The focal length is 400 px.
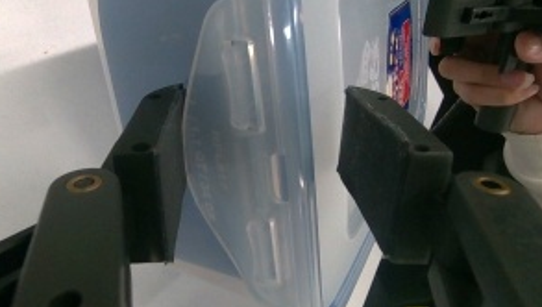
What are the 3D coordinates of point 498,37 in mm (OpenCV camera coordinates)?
(160, -82, 290)

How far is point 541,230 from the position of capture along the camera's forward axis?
0.213 feet

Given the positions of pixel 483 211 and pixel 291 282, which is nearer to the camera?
pixel 483 211

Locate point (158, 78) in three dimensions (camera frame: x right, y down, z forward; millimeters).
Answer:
(-33, -22, 115)

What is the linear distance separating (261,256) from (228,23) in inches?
2.36

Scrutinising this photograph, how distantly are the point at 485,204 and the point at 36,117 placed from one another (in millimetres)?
129

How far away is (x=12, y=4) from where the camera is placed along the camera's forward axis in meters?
0.130

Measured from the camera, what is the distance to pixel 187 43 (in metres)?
0.102

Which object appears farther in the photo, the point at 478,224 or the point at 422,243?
the point at 422,243

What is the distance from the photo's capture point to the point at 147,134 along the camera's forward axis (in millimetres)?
82

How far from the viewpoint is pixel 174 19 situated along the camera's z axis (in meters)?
0.100

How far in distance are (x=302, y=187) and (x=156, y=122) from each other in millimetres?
38

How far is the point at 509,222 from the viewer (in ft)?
0.216

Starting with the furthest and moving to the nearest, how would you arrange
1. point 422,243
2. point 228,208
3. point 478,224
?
point 228,208 > point 422,243 > point 478,224

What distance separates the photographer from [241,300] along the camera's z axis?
0.177 meters

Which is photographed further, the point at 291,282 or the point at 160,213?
the point at 291,282

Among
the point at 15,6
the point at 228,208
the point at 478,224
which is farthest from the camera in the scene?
the point at 15,6

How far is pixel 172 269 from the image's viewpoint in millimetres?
154

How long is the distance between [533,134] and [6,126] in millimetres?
365

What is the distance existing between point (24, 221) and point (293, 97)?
0.089 m

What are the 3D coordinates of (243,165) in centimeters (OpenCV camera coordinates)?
(-0.7, 0.3, 9.9)

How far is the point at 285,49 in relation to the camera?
0.088 metres

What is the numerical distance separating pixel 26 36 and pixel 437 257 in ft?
0.464
